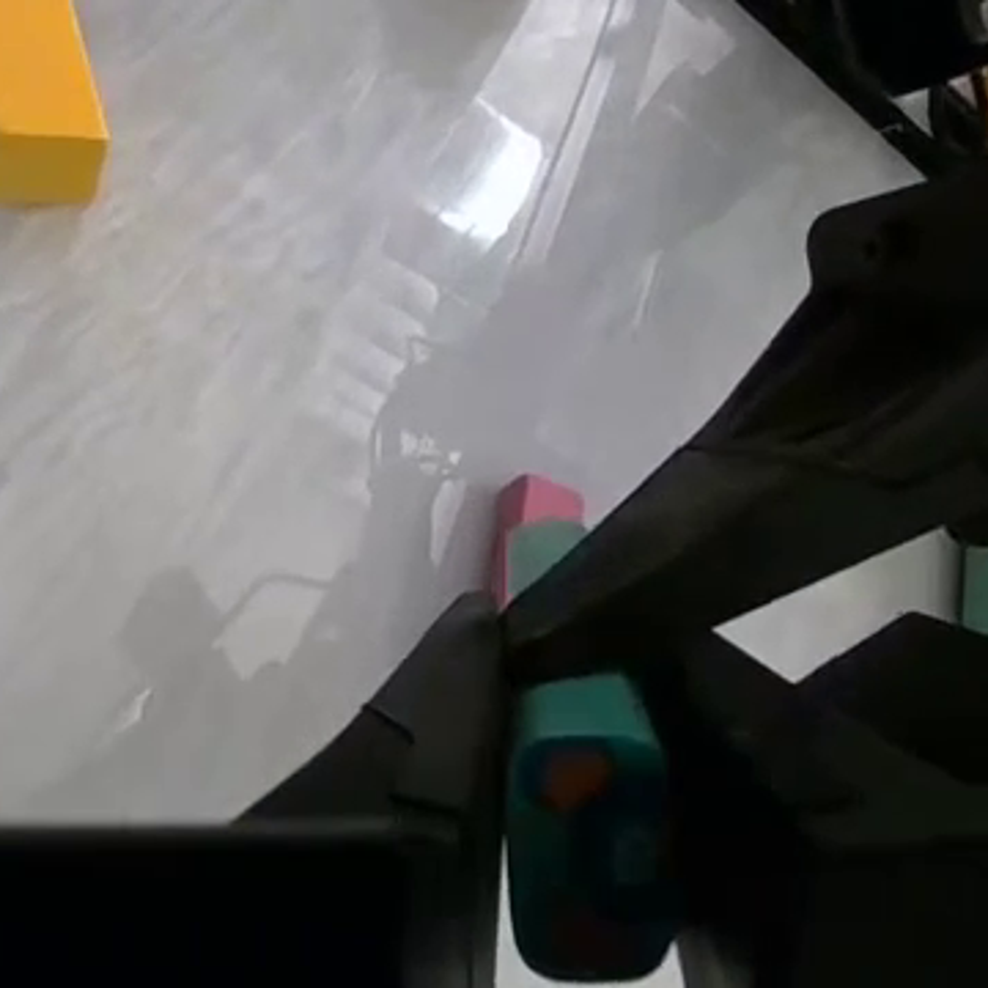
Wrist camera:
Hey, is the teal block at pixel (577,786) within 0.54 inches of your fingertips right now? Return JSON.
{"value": false}
